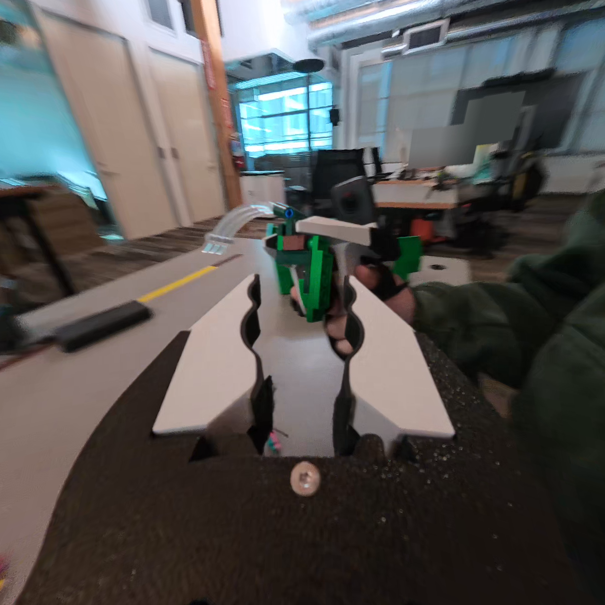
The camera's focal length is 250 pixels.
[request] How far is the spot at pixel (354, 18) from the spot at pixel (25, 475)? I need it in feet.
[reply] 19.7 ft
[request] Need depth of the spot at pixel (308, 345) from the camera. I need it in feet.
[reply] 1.2 ft
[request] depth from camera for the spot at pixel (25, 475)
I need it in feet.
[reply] 0.7 ft
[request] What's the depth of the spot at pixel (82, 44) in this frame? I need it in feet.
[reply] 9.6 ft
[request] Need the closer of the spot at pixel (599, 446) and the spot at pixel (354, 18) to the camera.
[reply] The spot at pixel (599, 446)
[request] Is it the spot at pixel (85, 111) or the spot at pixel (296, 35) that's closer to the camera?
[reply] The spot at pixel (85, 111)
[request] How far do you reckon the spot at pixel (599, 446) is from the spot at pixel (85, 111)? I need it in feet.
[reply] 15.4 ft
